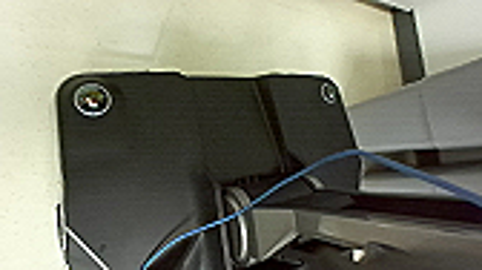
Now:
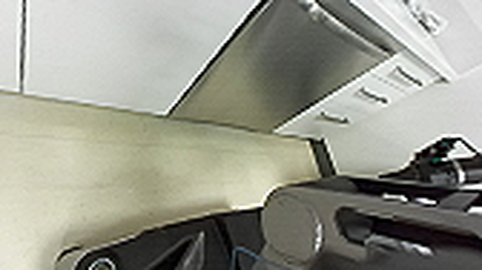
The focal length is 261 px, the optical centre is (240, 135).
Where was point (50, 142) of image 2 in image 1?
out of view
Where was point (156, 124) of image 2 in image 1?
out of view
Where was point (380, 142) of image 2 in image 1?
out of view
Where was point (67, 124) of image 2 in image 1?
out of view
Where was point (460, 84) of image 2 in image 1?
out of view
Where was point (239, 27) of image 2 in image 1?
out of view
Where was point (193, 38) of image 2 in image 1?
out of view
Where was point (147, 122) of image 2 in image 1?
out of view
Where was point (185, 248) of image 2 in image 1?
on the gripper
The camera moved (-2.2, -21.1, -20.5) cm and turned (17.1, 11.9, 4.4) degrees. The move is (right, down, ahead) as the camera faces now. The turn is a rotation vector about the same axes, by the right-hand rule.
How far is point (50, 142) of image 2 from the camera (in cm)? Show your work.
In image 1: out of view, so can't triangulate
Estimated depth ≈ 87.4 cm
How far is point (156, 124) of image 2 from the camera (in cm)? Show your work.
In image 1: out of view, so can't triangulate
Estimated depth ≈ 115.1 cm
